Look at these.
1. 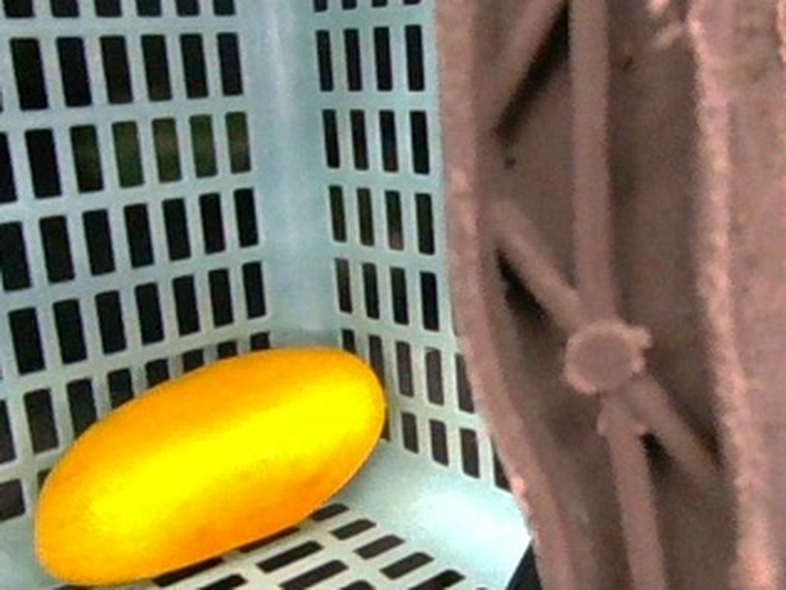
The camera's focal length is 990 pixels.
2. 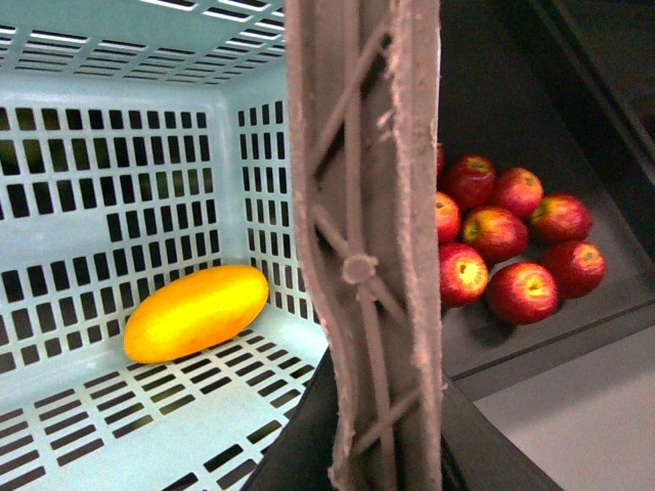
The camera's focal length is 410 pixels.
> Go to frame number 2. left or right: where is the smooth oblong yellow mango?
left
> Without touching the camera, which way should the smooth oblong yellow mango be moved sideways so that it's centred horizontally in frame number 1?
right
